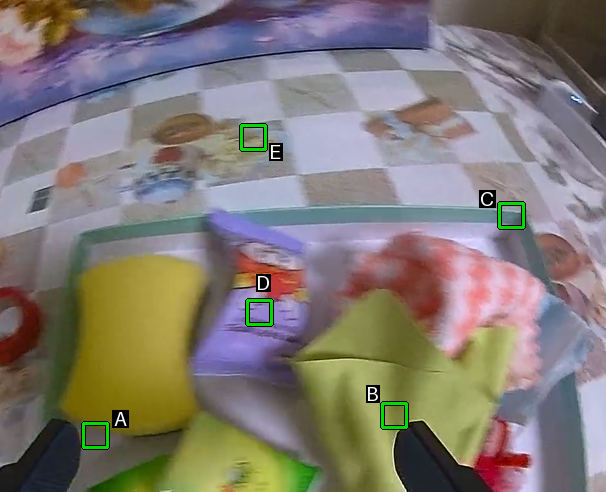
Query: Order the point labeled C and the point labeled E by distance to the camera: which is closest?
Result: The point labeled C.
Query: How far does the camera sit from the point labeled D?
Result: 189 millimetres.
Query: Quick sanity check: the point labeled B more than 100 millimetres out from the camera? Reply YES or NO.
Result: YES.
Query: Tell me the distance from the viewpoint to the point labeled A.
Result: 182 millimetres.
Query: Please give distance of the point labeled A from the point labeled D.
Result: 120 millimetres.
